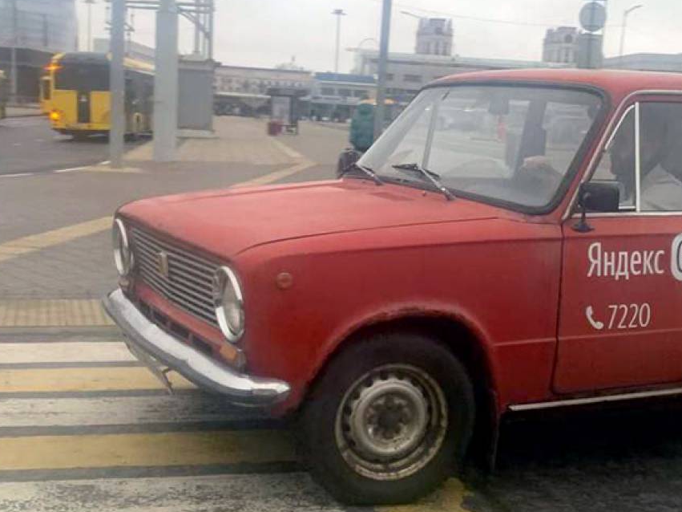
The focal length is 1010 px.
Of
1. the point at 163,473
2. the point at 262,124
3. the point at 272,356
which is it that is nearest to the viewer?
the point at 272,356

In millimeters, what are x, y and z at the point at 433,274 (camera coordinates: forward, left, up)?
(3864, -354, -69)

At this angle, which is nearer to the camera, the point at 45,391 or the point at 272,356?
the point at 272,356

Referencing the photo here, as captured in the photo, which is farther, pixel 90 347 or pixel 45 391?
pixel 90 347

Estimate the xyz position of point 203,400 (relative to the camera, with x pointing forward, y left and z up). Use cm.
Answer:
(526, 71, -75)

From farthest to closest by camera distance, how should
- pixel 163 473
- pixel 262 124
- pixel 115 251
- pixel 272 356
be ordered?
pixel 262 124
pixel 115 251
pixel 163 473
pixel 272 356

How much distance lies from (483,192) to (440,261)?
0.79 metres

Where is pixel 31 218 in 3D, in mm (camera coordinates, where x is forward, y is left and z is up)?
(11948, 3627, 438)

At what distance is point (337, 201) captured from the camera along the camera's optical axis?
14.9 feet

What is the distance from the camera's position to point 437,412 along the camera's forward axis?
406cm

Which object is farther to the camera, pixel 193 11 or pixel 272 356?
pixel 193 11

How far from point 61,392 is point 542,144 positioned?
284cm

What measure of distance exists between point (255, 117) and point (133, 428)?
249ft

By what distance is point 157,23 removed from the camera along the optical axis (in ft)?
72.9

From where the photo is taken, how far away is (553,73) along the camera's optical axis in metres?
4.83

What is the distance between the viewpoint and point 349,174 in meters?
5.40

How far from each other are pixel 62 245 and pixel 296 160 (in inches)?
592

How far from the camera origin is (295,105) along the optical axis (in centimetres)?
4538

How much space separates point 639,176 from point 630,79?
0.46 metres

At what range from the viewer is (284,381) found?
3694 mm

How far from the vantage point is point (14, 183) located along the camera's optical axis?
16593 millimetres

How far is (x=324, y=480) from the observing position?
155 inches

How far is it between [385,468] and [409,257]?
864mm
